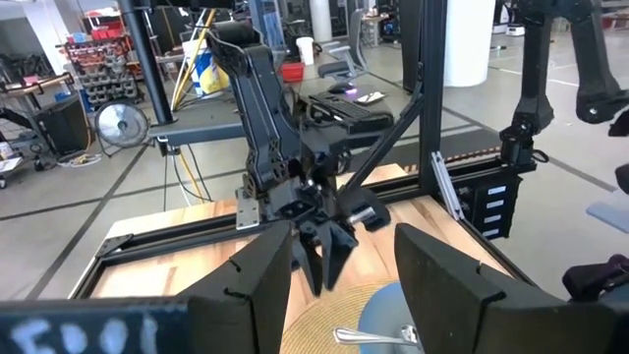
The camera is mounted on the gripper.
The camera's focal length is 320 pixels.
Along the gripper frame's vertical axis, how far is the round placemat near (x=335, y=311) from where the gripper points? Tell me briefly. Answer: Shift 0.301 meters down.
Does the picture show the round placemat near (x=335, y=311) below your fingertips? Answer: Yes.
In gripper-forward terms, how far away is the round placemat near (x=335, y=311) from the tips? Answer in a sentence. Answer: The forward distance from the fingertips along the approach axis to the round placemat near (x=335, y=311) is 0.294 meters.
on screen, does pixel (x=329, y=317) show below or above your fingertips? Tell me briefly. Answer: In the picture, pixel (x=329, y=317) is below the fingertips.
